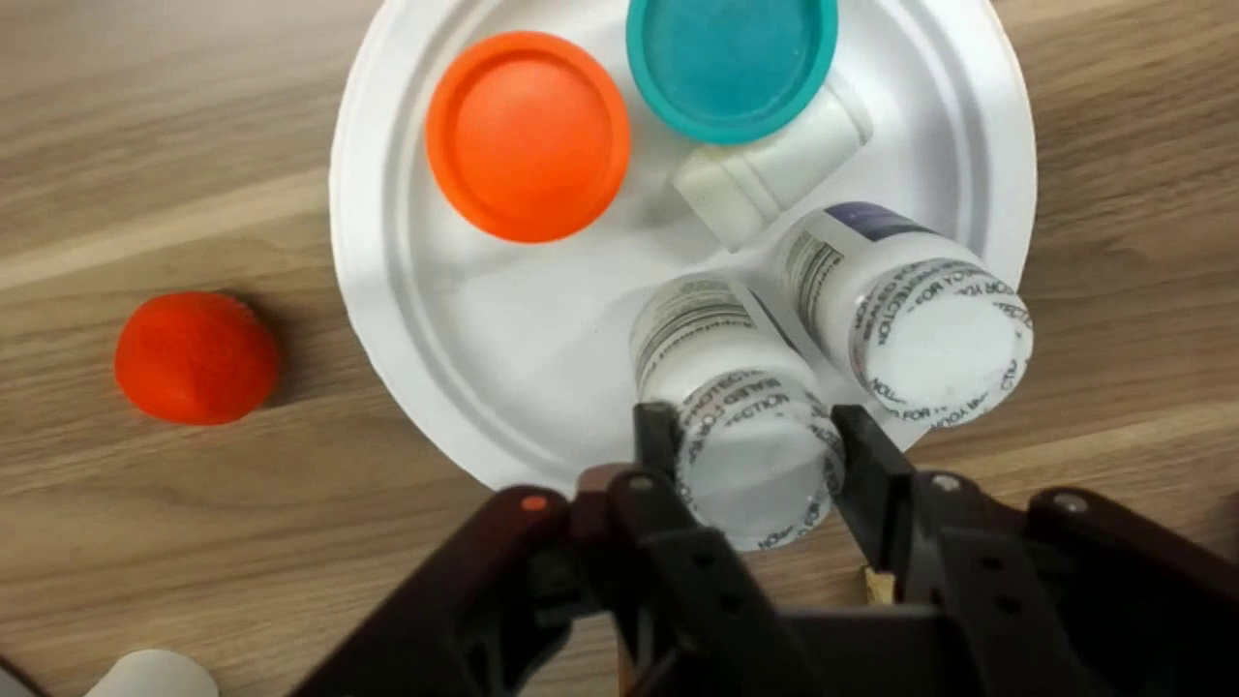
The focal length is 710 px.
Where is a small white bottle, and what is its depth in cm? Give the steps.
Pixel: (774, 173)
Endpoints: (699, 216), (850, 88)
Apparent size = √((850 − 699)² + (216 − 88)²) = 198 px
Actual size ≈ 5.4 cm
Depth = focal length × actual size ÷ apparent size = 710 × 5.4 ÷ 198 = 19.4 cm
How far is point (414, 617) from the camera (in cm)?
9.2
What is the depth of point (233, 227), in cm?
23.6
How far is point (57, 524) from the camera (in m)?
0.276
